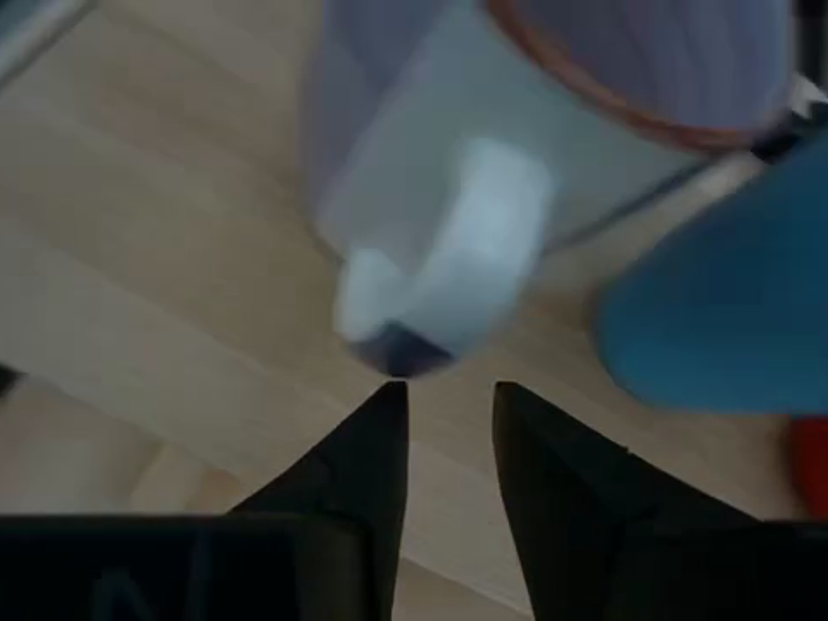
Input: If a waterline drawn on the image rose steadily from its bottom edge, which of the mug @ (442, 69) or the light-blue cup @ (782, 313) would it reach first?
Output: The light-blue cup.
Input: Claim one: the mug @ (442, 69) sits left of the light-blue cup @ (782, 313). Claim two: the mug @ (442, 69) sits right of the light-blue cup @ (782, 313). Which claim is false, the first claim or the second claim?
Output: The second claim.
Input: To push the light-blue cup @ (782, 313) out of the shot without it ever being centred, should the camera turn right or left?
Output: Left.
Input: A scanner reads this picture one horizontal line at a time, beginning with the bottom line. Which of the mug @ (442, 69) or the light-blue cup @ (782, 313) does it reach first?
Output: The light-blue cup.
